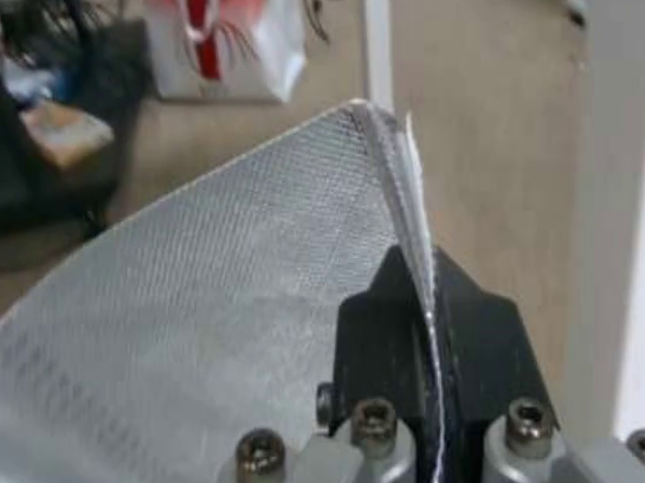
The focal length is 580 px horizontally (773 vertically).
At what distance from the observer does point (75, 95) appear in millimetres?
1130

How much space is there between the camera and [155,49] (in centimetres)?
123.1

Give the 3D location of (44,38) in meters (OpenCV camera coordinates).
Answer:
(-0.648, -0.356, 1.412)

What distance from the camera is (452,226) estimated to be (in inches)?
32.26

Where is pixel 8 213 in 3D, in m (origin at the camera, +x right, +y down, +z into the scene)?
(-0.461, -0.030, 0.890)

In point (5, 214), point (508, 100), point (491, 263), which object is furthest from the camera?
point (508, 100)

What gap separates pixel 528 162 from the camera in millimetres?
922

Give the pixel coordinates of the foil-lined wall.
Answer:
(213, 269)

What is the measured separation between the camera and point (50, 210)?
89.6 cm

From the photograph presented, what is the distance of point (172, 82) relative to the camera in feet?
4.089

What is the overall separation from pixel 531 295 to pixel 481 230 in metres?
0.133

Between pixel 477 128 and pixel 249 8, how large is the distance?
18.52 inches

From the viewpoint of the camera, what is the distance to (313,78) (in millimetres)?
1291

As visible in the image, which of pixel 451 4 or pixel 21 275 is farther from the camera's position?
pixel 451 4

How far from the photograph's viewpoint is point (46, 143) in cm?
95.2

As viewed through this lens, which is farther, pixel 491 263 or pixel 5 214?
pixel 5 214

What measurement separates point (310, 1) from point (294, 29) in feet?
1.377

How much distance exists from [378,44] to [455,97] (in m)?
0.489
